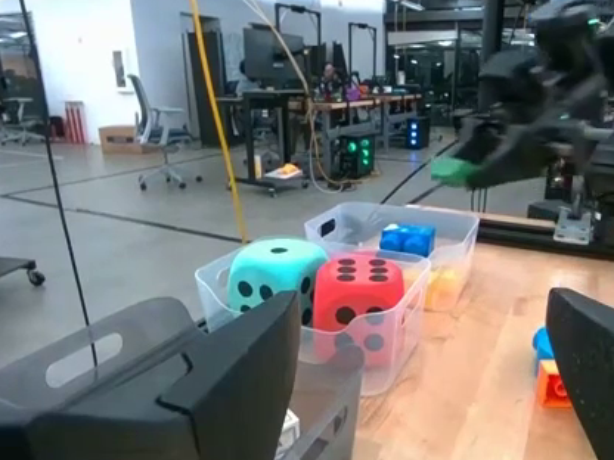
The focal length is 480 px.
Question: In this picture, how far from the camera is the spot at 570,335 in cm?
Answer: 8.9cm

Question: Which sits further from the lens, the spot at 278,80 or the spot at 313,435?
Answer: The spot at 278,80

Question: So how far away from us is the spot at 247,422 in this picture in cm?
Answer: 7.7cm

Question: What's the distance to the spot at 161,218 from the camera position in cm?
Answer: 360.6cm

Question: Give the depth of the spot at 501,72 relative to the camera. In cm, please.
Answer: 45.1cm

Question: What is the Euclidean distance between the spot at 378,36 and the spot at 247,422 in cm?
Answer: 561.2cm

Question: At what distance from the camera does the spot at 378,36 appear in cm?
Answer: 518.6cm

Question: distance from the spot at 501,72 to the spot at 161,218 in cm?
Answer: 338.3cm

